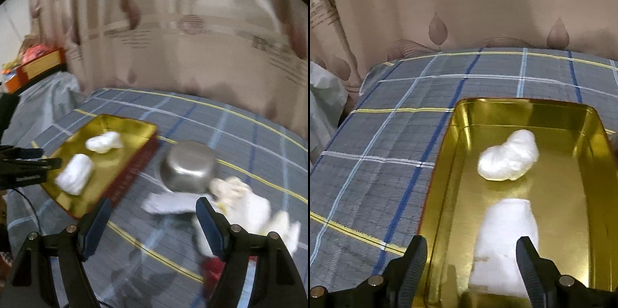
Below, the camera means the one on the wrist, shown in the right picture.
Q: closest to cam between the folded white cloth at (505, 245) and the grey plaid bedcover at (366, 194)? Reply in plain English.
A: From the camera's viewpoint, the closer of the folded white cloth at (505, 245) and the grey plaid bedcover at (366, 194) is the folded white cloth.
Q: narrower than 22mm, the bunched white cloth at (508, 160)?
A: No.
Q: Can you tell how far the bunched white cloth at (508, 160) is from the camera in millimetres? Reply in plain English.
A: Relative to the camera, the bunched white cloth at (508, 160) sits at a depth of 200mm.
